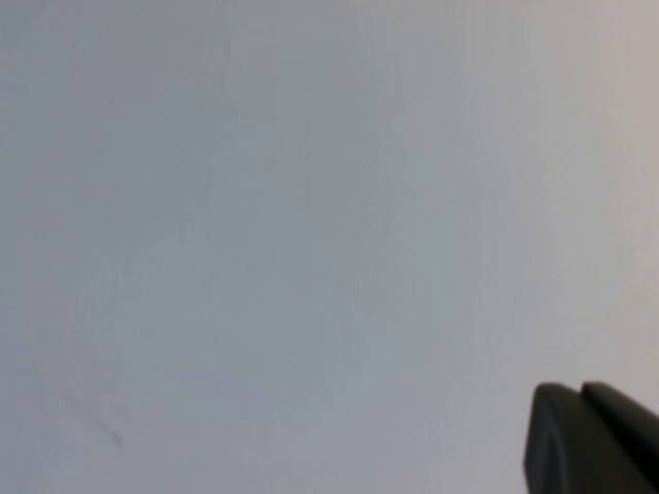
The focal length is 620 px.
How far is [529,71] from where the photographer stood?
380 mm

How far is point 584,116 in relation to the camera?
15.16 inches

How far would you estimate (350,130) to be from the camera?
0.376m

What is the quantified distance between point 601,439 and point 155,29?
34.6 centimetres

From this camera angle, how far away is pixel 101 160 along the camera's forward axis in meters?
0.367

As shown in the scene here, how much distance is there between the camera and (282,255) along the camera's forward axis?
378mm

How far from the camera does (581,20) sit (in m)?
0.380

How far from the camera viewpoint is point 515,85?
14.98 inches

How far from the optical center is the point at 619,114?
15.23 inches

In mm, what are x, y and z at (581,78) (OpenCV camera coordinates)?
(154, -111, 383)

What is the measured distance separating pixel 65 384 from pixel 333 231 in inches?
7.24

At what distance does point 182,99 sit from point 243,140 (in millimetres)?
42

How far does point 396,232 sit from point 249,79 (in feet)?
0.413

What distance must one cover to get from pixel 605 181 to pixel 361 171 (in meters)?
0.151

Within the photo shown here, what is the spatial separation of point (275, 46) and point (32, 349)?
229 mm

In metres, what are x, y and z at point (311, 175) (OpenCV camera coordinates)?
(-0.010, -0.051, 0.375)

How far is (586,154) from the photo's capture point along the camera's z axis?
0.387 m

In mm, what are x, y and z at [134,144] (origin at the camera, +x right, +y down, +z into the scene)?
(-113, -68, 368)
